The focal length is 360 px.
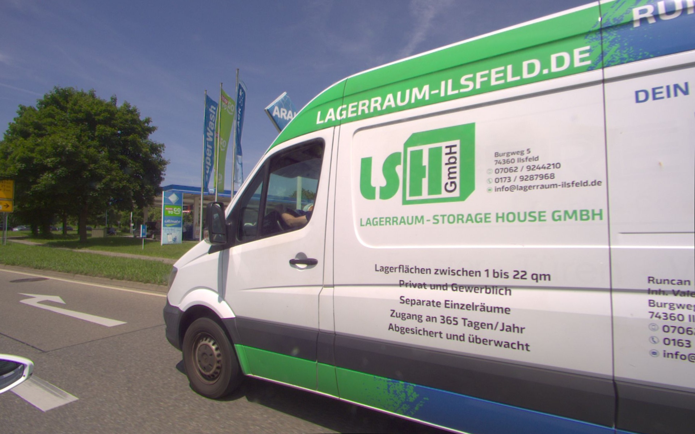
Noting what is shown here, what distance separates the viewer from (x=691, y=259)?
1490 mm

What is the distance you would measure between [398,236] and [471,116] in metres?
0.79

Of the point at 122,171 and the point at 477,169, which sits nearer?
the point at 477,169

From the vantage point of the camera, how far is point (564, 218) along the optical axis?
1759mm

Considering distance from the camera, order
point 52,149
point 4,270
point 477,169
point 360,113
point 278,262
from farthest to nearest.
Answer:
point 52,149 → point 4,270 → point 278,262 → point 360,113 → point 477,169

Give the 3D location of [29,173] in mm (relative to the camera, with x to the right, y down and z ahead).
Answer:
(-20776, -3177, 23211)

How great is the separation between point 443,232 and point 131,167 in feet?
99.4

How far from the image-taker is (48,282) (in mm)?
9531

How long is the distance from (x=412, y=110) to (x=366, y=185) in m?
0.54

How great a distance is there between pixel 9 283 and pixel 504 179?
12215 mm

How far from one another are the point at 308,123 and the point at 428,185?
987 mm

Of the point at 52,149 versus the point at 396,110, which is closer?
the point at 396,110

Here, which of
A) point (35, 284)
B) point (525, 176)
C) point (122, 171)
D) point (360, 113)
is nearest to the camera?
point (525, 176)

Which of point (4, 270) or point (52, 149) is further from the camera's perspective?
point (52, 149)

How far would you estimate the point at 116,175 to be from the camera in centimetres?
2528

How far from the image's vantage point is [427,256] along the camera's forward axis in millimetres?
2056

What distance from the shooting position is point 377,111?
93.6 inches

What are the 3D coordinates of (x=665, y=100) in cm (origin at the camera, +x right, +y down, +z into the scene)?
(143, -53, 160)

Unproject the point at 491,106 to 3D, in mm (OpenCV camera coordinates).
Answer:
(800, -630, 1979)

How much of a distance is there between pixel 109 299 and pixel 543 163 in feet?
27.2

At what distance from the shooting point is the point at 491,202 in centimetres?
195

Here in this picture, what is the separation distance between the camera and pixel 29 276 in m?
10.7

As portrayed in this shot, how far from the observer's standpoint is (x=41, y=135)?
25.2 meters
